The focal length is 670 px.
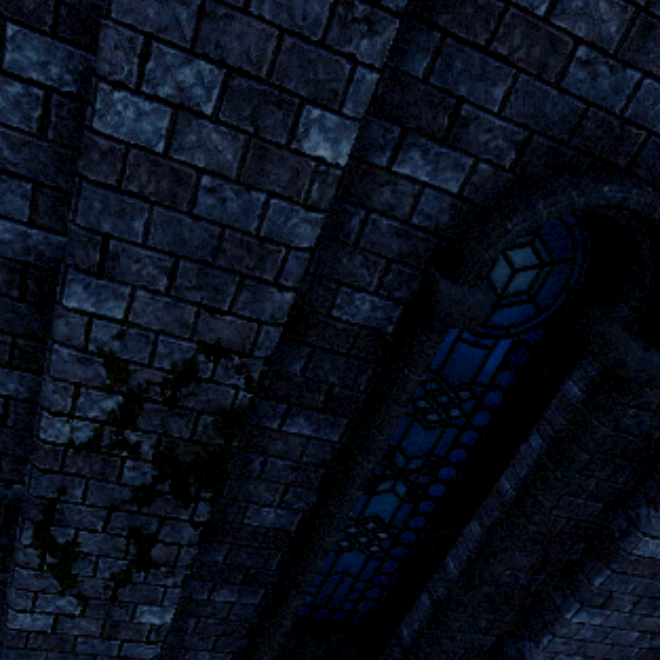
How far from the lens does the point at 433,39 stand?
3.08 metres

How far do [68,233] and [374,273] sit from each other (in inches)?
56.5

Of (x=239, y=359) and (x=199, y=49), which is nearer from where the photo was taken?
(x=199, y=49)

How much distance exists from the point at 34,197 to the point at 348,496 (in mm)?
2184

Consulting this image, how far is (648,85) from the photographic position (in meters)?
3.33

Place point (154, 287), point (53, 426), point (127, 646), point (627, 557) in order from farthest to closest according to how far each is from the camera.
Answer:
point (627, 557) > point (127, 646) > point (53, 426) > point (154, 287)

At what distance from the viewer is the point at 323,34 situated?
273 cm

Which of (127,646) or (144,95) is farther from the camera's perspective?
(127,646)

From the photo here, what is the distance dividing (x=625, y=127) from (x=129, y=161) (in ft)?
7.35

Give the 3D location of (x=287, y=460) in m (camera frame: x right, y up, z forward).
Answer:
(-0.25, -0.79, 3.96)

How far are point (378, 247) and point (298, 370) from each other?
2.52ft

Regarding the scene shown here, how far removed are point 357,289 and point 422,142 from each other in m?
0.74

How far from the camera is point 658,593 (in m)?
4.76

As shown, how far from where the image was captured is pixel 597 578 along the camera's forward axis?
15.1 feet

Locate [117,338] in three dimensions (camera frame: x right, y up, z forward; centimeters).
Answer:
(-97, -6, 311)

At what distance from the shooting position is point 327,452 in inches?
157

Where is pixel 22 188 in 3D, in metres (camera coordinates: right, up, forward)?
(-1.32, 0.57, 3.05)

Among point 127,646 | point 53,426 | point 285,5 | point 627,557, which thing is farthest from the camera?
point 627,557

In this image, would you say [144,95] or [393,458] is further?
[393,458]

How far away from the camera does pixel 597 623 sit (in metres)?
4.82

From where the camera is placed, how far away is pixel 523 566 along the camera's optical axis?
4.79 metres

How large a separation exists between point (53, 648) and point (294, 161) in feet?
10.9

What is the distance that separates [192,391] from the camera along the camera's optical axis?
10.8ft
